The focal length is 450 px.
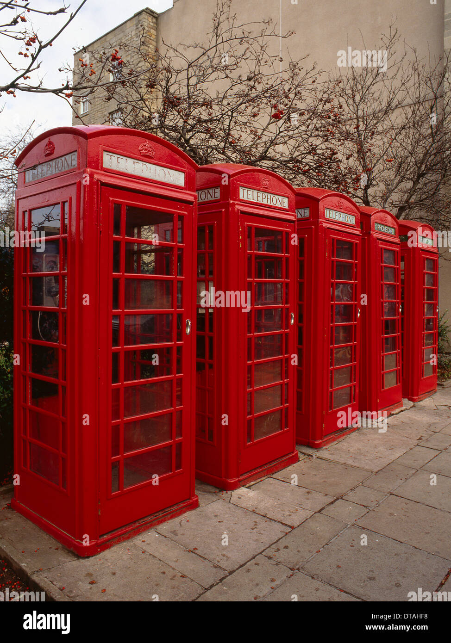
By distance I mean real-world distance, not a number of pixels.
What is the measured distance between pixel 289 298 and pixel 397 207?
280 inches

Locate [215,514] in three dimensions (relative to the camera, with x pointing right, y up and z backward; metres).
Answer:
(-0.08, -1.55, -3.61)

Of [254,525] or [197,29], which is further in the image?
[197,29]

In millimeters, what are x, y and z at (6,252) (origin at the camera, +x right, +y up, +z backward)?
(-2056, 646, -4230)

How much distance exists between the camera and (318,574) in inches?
112

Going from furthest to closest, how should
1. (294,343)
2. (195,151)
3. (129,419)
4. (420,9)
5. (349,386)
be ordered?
(420,9), (195,151), (349,386), (294,343), (129,419)

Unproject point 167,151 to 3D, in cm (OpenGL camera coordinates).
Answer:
(-44, 127, -338)

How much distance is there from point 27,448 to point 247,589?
1.96 m

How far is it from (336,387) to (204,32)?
12.8 metres

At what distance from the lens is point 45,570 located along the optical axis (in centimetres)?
282

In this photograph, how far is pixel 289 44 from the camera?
1213cm

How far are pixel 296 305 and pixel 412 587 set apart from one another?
2.69m

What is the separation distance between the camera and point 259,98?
6941 mm

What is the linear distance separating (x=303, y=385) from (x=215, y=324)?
1687mm

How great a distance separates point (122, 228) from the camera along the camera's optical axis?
306 cm

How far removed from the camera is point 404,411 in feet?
22.2

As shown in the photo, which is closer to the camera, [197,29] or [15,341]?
[15,341]

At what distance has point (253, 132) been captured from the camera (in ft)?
22.7

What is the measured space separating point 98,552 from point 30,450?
0.98m

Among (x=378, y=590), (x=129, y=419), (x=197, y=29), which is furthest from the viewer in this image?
(x=197, y=29)

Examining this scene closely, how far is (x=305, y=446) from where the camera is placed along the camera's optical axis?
5250 millimetres

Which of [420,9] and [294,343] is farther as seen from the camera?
[420,9]

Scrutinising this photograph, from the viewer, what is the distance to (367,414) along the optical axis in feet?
20.4
